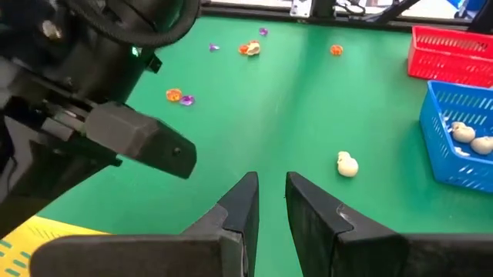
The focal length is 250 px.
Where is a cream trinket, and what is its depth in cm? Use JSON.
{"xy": [347, 165], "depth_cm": 28.8}
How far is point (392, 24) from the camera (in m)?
0.600
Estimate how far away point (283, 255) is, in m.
0.220
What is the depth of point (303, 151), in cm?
31.4
